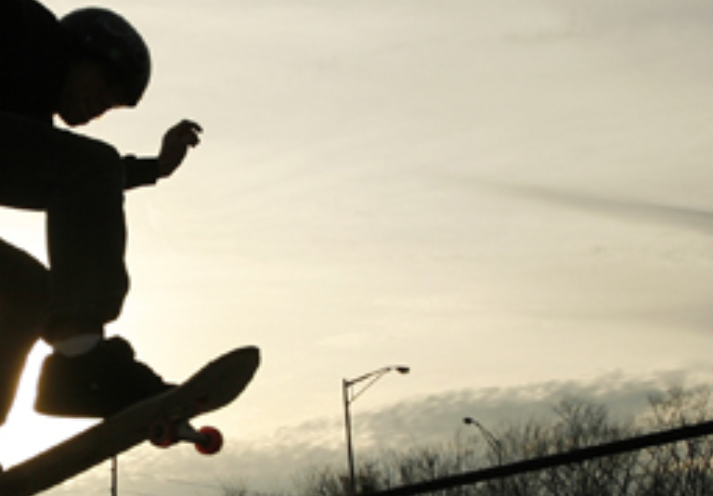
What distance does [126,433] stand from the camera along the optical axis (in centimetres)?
389

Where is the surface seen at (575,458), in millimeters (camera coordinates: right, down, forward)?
(805, 775, 4946)

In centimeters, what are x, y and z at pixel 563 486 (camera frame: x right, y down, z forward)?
(133, 153, 859)

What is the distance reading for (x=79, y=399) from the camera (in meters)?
3.77

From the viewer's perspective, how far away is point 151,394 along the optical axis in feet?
12.2

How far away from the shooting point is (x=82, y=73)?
11.7 ft

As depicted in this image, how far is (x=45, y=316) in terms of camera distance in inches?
142

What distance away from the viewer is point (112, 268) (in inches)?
138

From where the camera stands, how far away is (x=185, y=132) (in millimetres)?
4285

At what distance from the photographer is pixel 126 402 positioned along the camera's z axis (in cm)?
374

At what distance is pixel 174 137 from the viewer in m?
4.25
